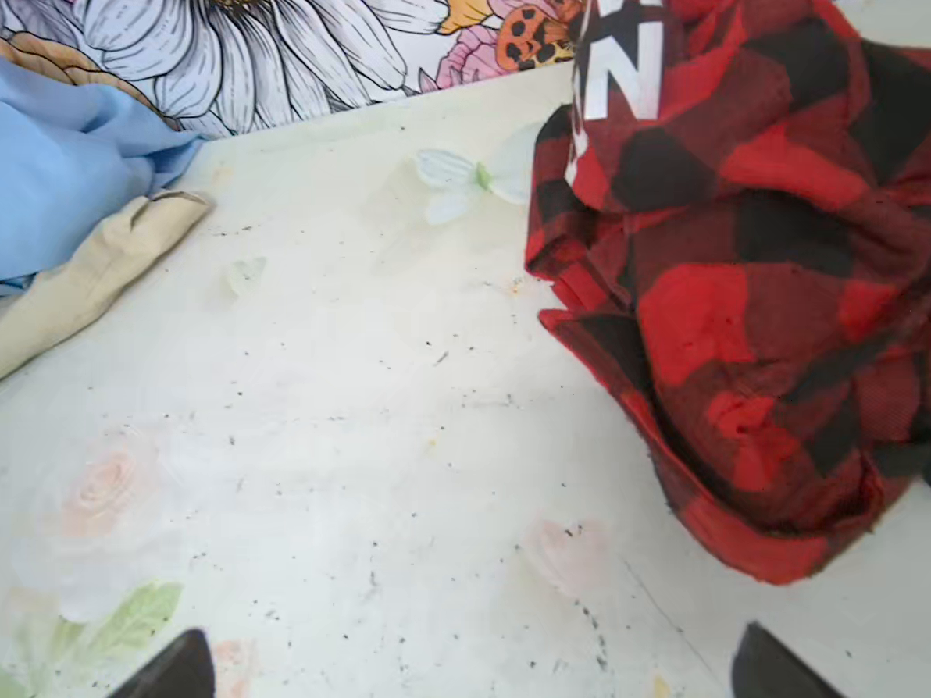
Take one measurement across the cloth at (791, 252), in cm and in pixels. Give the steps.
Real size ≈ 17.4 cm
Endpoints: (696, 536), (863, 41)
Size in pixels = √((863 - 696)² + (536 - 41)²) = 522 px
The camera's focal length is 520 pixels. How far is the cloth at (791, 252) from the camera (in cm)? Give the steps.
Distance = focal length · real size / size in pixels = 520 · 17.4 / 522 = 17.3 cm
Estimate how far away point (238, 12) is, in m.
0.433
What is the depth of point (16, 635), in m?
0.285
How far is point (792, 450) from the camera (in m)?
0.157
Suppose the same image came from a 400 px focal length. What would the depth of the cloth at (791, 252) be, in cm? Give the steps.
Distance = focal length · real size / size in pixels = 400 · 17.4 / 522 = 13.3 cm
